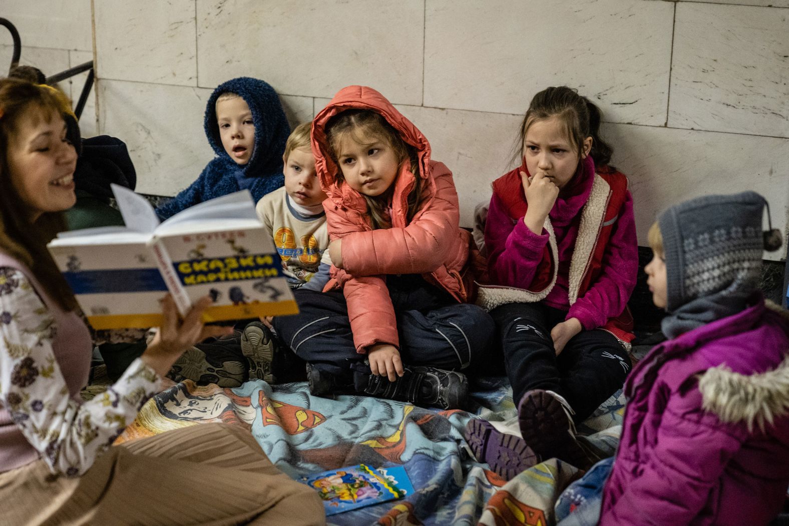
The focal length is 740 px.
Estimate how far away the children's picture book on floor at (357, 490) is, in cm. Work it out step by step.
Edge pixels: (301, 479), (413, 491)
Physical size ≈ 31.4 cm
Size in the image = √((413 − 301)² + (491 − 479)²) = 113 px
Depth = focal length × physical size / size in the image = 740 × 31.4 / 113 = 205.6 cm
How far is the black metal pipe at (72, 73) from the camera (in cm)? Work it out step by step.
Edge pixels: (46, 82), (93, 63)
Physical size ≈ 24.7 cm
Size in the image = √((93 − 46)² + (82 − 63)²) = 51 px
Depth = focal length × physical size / size in the image = 740 × 24.7 / 51 = 358.4 cm
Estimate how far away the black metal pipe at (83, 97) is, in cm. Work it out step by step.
Edge pixels: (94, 70), (76, 116)
Physical size ≈ 25.4 cm
Size in the image = √((94 − 76)² + (116 − 70)²) = 49 px
Depth = focal length × physical size / size in the image = 740 × 25.4 / 49 = 383.6 cm
